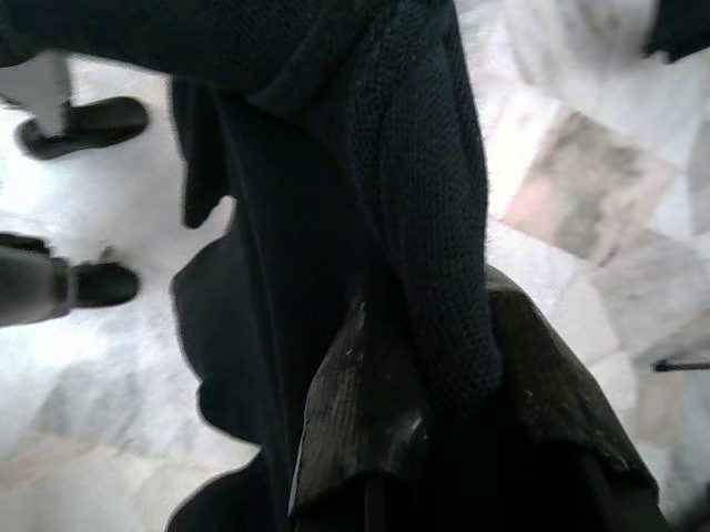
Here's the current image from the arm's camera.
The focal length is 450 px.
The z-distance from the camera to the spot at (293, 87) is 79 millimeters.
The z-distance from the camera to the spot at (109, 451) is 678 millimeters.
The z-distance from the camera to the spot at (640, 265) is 980 millimeters.
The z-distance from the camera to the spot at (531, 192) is 909 millimeters.
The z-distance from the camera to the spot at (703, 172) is 1027 millimeters.
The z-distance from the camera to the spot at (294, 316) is 104 millimeters.
